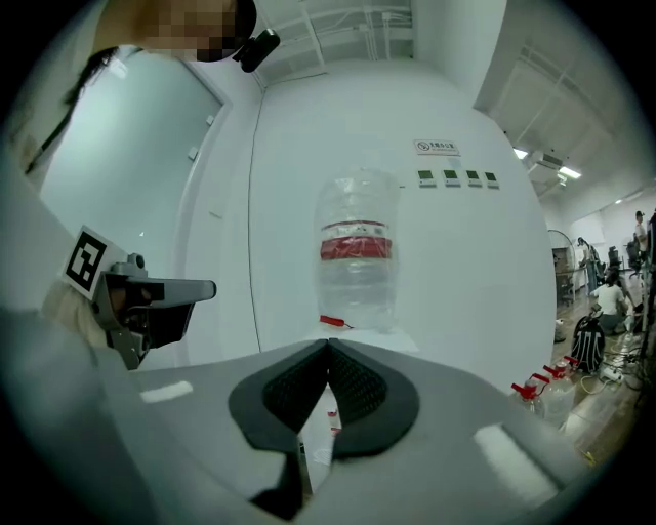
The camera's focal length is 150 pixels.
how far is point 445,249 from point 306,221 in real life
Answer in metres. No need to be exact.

0.62 m.

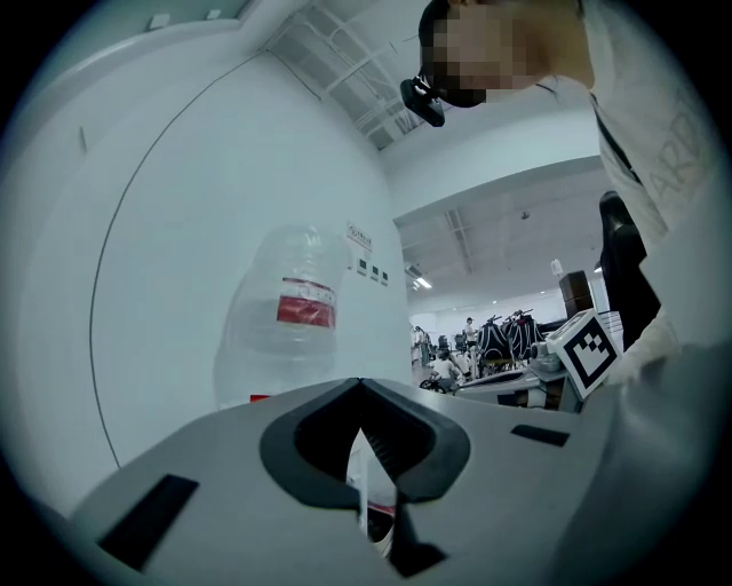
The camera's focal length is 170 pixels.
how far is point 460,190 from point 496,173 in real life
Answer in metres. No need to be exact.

0.36 m.

